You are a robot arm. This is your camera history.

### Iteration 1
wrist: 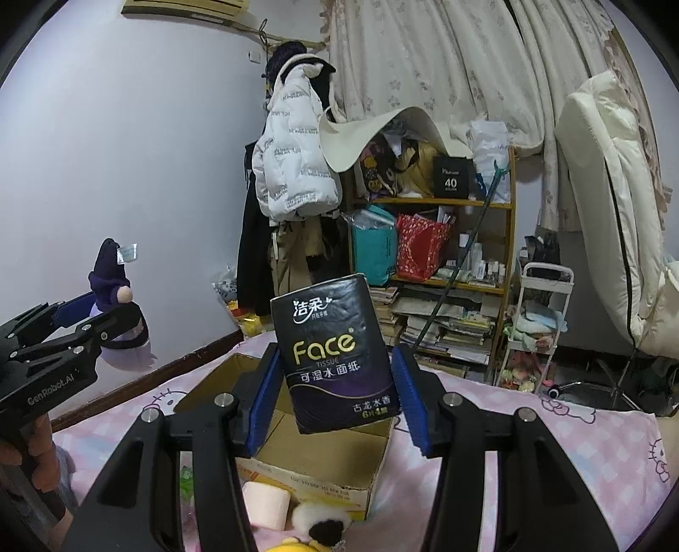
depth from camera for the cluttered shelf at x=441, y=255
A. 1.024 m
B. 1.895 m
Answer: A. 1.024 m
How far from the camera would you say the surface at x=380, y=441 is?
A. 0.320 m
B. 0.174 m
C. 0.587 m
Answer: A. 0.320 m

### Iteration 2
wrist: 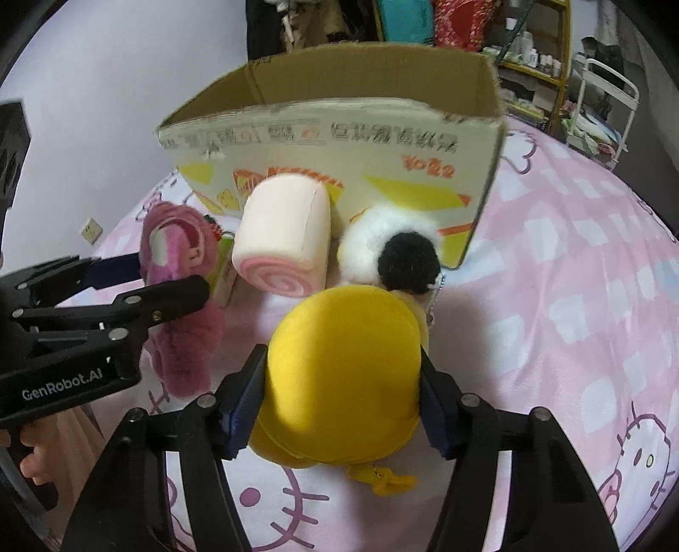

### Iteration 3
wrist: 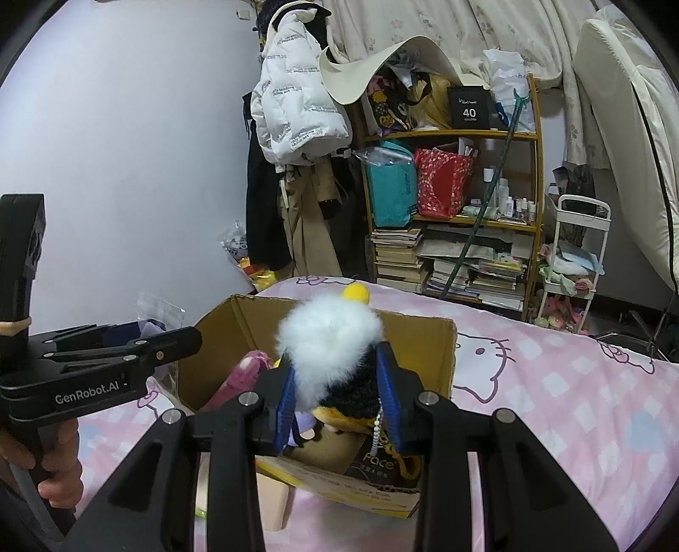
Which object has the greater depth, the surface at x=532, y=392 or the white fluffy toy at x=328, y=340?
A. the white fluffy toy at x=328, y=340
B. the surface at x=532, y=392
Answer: B. the surface at x=532, y=392
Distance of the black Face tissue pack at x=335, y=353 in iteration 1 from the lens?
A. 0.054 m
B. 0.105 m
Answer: B. 0.105 m
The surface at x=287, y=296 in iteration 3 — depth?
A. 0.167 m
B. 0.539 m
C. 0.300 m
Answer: B. 0.539 m
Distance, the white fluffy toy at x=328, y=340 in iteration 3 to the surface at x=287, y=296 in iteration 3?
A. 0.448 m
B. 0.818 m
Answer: A. 0.448 m
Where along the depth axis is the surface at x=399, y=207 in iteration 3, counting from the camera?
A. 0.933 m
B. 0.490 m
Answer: A. 0.933 m
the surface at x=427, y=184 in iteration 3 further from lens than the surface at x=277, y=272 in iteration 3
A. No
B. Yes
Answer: A. No
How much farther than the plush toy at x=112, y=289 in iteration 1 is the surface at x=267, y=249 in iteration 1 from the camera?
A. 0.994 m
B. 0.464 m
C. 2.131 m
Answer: A. 0.994 m
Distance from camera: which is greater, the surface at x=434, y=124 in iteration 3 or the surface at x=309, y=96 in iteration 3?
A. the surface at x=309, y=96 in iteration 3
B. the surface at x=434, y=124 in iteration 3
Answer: B. the surface at x=434, y=124 in iteration 3
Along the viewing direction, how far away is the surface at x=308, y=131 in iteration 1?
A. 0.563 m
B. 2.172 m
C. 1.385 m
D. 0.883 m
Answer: D. 0.883 m
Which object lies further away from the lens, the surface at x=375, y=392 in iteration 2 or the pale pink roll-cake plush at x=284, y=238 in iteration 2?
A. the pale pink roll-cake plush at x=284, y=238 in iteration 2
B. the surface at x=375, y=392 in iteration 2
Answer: A. the pale pink roll-cake plush at x=284, y=238 in iteration 2
